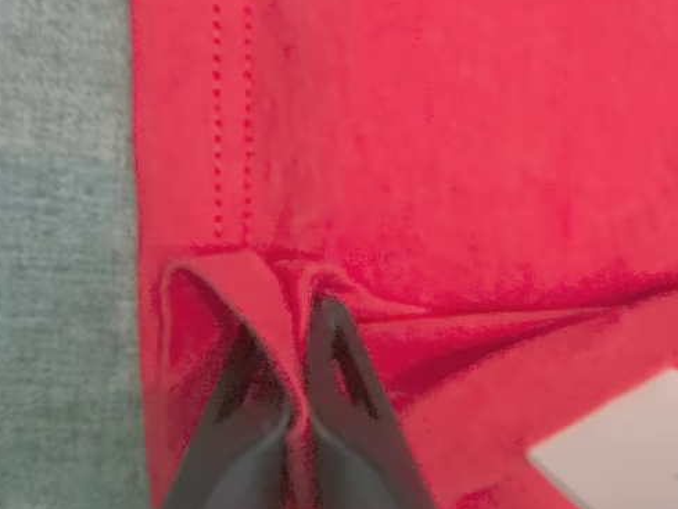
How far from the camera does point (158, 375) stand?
0.318 ft

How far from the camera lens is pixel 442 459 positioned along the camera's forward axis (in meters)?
0.112

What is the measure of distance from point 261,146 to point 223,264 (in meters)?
0.020

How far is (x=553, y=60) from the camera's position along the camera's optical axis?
12.1 centimetres

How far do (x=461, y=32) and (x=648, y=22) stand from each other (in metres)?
0.038

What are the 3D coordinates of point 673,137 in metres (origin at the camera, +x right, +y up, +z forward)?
(0.061, 0.021, 0.131)

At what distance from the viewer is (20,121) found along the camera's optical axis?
0.089 metres

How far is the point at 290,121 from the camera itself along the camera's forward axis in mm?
104

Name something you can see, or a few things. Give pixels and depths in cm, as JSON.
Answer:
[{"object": "garment", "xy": [501, 54], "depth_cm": 11.7}]

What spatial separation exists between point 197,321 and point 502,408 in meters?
0.054

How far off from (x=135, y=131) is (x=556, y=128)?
0.072 metres

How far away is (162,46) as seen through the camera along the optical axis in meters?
0.095

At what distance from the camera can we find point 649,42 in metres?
0.128

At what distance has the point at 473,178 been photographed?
0.381 feet

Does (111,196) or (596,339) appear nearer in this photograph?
(111,196)

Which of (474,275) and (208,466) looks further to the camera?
(474,275)

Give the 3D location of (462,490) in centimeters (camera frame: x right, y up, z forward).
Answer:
(2.1, -4.0, 11.5)

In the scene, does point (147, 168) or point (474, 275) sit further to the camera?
point (474, 275)
